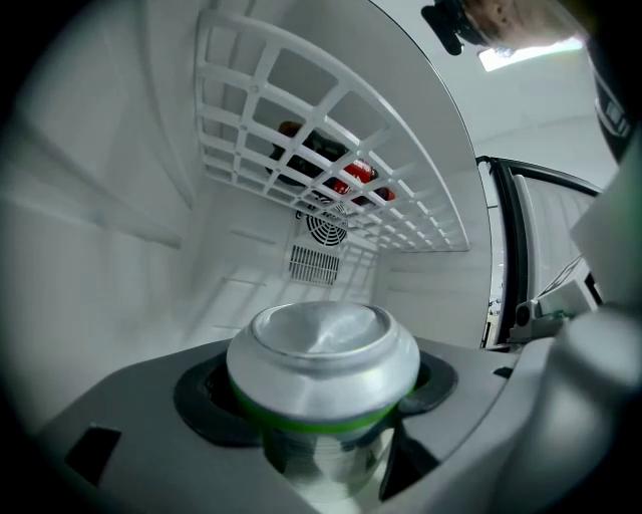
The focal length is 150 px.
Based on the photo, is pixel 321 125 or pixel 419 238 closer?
pixel 321 125

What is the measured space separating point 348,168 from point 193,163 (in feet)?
0.448

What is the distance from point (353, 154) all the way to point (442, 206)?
10.1 centimetres

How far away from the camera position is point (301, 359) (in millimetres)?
62

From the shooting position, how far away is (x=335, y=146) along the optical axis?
131 millimetres

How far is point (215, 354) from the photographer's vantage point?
6.9cm

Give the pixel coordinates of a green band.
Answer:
(319, 424)

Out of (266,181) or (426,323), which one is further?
(426,323)

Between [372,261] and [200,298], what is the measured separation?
298 millimetres

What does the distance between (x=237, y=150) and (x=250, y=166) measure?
8.5 cm

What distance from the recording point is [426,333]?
0.216 metres

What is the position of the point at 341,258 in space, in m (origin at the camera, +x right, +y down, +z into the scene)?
(0.037, -0.001, 0.261)

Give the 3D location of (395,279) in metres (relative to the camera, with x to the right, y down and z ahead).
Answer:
(0.155, 0.043, 0.291)

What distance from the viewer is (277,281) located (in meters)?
0.198

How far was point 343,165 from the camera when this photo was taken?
0.327ft

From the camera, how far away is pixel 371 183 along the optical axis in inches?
4.57

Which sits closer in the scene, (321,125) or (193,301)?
(321,125)

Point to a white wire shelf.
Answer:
(331,151)

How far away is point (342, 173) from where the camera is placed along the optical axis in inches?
4.35
